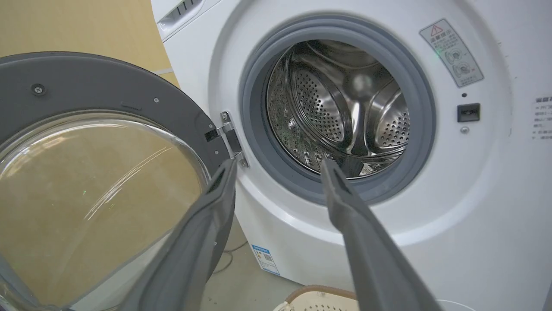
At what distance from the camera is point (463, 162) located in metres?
0.271

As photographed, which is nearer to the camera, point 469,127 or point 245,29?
point 469,127

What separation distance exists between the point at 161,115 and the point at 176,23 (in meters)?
0.196

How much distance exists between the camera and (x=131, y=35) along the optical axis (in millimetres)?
873

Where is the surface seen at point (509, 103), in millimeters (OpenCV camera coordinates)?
(249, -53, 210)

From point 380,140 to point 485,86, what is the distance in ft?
1.555

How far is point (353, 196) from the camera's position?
0.091 metres

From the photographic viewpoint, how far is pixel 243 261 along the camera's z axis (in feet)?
2.622

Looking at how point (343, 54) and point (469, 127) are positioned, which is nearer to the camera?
point (469, 127)

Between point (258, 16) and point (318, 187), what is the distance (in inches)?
13.34

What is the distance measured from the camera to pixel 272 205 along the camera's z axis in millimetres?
527

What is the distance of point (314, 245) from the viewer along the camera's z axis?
49.0cm

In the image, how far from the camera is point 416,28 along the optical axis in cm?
23.6

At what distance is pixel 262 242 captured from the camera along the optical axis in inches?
24.03

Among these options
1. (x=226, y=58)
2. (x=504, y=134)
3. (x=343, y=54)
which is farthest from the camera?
(x=343, y=54)

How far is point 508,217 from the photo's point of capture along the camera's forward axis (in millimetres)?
253

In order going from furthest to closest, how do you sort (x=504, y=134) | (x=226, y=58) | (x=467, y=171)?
(x=226, y=58) > (x=467, y=171) > (x=504, y=134)

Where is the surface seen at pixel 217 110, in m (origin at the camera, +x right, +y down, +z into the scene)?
(-0.128, -0.098, 0.481)

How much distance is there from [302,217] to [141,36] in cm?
100.3

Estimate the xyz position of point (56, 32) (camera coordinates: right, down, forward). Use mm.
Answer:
(-754, -424, 693)

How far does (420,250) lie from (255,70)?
41.5 centimetres

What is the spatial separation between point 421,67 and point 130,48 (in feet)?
3.456
